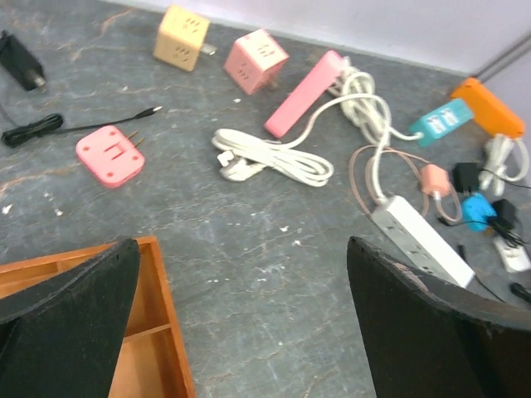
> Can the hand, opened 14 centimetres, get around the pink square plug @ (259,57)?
yep
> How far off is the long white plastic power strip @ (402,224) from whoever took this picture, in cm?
49.0
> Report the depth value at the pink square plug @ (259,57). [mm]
495
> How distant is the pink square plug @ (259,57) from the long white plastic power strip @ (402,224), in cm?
30.3
